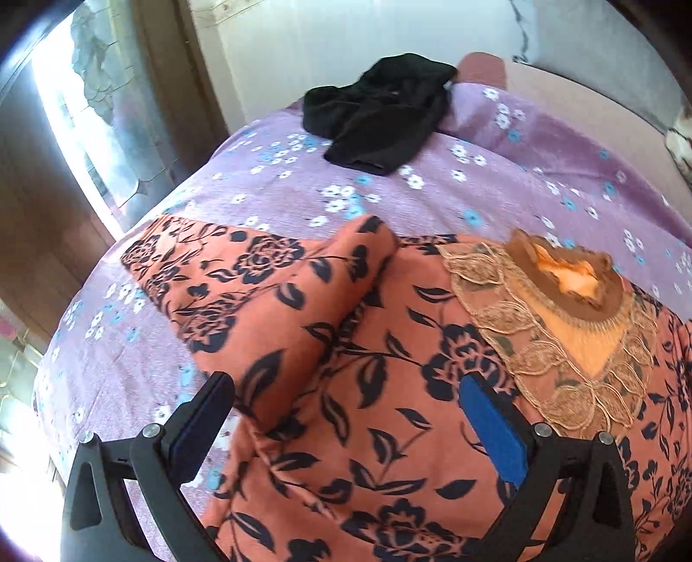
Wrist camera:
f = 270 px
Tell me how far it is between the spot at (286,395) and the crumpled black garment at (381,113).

Roughly 0.404 metres in a straight line.

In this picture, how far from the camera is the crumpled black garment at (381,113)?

Approximately 0.336 metres.

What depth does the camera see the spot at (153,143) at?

That's 0.591 metres.

